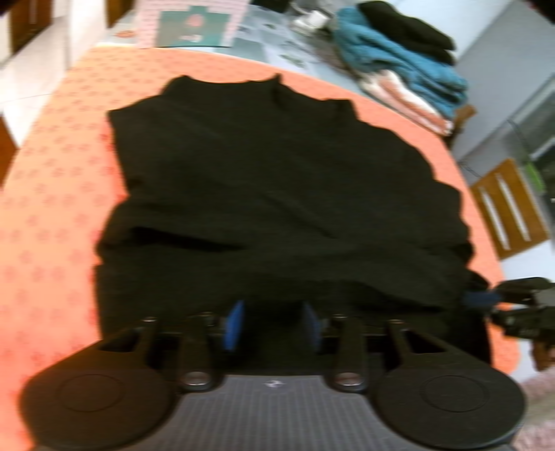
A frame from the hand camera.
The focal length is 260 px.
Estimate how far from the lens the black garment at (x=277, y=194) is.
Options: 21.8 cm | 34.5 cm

21.8 cm

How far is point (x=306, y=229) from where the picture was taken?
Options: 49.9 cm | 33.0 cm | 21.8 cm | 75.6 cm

21.8 cm

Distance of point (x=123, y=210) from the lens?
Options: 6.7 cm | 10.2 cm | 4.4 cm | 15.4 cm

15.4 cm

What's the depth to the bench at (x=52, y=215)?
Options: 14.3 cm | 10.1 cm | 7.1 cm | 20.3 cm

14.3 cm

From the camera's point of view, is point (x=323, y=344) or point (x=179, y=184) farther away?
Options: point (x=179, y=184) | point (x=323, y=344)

point (x=179, y=184)

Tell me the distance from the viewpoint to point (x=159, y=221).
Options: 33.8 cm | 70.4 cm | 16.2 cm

16.2 cm

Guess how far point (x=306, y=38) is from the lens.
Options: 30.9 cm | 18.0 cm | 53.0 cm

53.0 cm

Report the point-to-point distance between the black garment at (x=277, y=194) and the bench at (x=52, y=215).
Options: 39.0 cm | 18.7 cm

18.7 cm

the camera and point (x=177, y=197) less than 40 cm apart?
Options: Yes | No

Yes

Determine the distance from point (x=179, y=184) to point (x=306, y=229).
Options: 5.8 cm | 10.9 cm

10.9 cm

